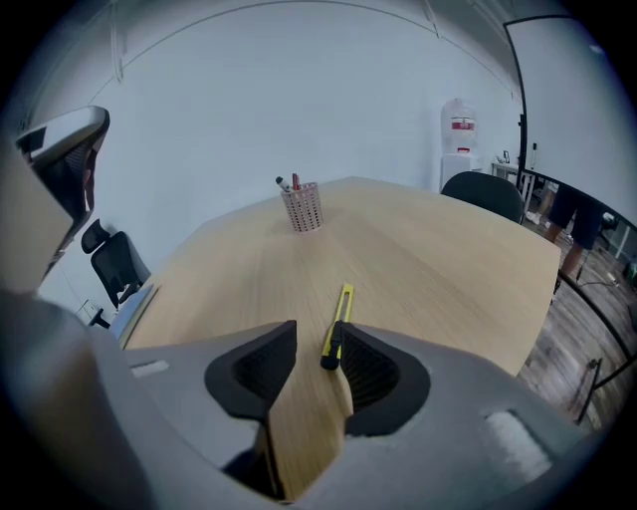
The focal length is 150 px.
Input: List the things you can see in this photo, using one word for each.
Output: Table, cutter, holder, pens, gripper, chairs, wall, bottle, whiteboard, person, floor
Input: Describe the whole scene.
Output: A gripper with black fingertips reaches over a light wooden table, with a yellow and black cutter lying near its tips and a perforated holder of pens further back. Behind the table are a plain pale wall, dark chairs and a water dispenser. On the right are a large board on a stand and the bare legs of a person in dark shorts.
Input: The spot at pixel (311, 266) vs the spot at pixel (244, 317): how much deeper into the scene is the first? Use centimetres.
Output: roughly 6.1 centimetres
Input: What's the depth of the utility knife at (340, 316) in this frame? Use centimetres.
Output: roughly 14.5 centimetres
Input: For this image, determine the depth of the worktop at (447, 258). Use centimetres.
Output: roughly 17.4 centimetres
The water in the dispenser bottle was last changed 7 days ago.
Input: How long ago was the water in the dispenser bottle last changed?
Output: 7 days ago
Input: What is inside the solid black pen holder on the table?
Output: The holder is pinkish and perforated, not solid black; it has pens in it.
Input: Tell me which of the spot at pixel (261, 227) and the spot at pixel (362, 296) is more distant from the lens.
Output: the spot at pixel (261, 227)
